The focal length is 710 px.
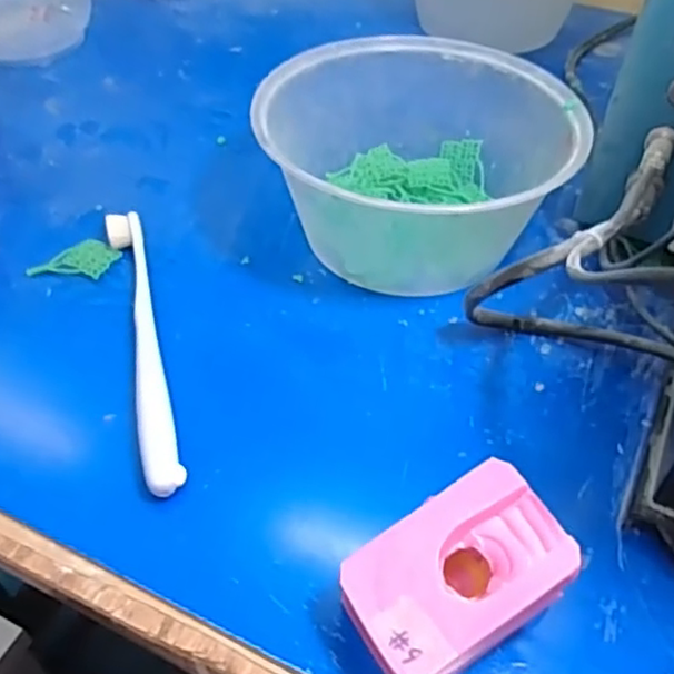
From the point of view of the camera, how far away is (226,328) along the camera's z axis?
0.35 meters

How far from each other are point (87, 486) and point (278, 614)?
0.10m

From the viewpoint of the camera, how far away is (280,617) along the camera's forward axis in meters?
0.26

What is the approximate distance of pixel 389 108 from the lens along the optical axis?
1.433 ft

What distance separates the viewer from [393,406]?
0.33m

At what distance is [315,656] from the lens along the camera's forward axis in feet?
0.82

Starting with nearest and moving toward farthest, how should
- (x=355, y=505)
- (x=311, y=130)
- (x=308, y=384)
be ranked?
(x=355, y=505) < (x=308, y=384) < (x=311, y=130)

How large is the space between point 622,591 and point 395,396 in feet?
0.40

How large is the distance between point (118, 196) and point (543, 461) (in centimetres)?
28.8

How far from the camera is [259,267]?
1.288ft

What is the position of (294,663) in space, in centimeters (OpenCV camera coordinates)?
(-1.5, 11.5, 25.0)

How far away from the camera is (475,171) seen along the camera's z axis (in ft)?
1.42

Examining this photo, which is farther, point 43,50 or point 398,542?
point 43,50

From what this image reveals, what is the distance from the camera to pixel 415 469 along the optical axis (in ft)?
1.00

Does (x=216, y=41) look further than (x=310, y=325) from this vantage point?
Yes

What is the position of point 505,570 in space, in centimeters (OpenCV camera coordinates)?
(5.6, 7.7, 23.6)

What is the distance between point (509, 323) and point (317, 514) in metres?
0.14

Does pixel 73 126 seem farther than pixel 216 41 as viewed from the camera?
No

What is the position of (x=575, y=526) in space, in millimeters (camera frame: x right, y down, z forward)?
(96, 77, 288)

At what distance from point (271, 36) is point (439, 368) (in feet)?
1.20

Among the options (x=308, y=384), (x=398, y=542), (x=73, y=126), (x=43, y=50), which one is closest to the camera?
(x=398, y=542)

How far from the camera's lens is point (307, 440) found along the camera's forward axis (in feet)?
1.04

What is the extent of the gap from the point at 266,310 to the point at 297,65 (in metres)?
0.14
